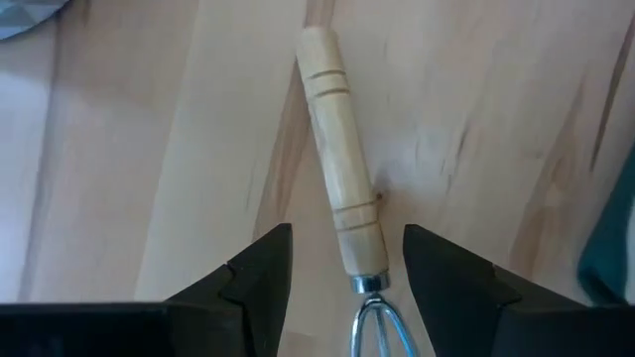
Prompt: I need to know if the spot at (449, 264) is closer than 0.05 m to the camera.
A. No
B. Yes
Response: A

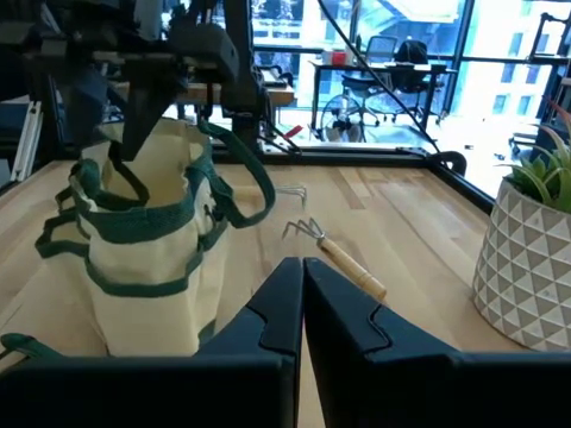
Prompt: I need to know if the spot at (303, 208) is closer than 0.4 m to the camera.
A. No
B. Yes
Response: A

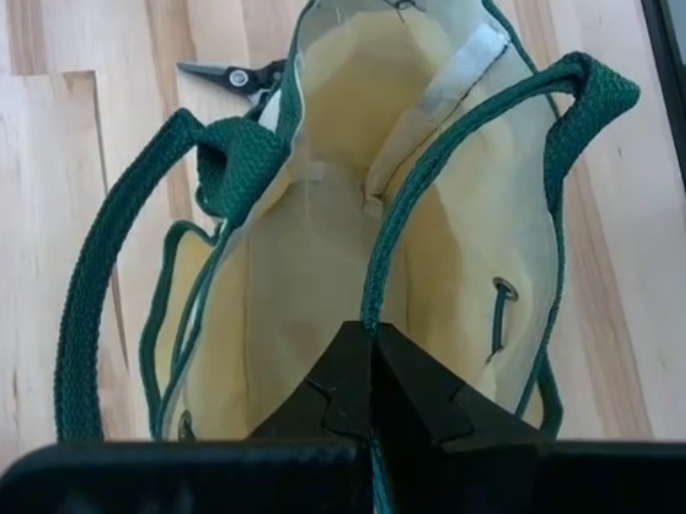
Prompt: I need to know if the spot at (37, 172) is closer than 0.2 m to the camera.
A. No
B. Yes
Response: A

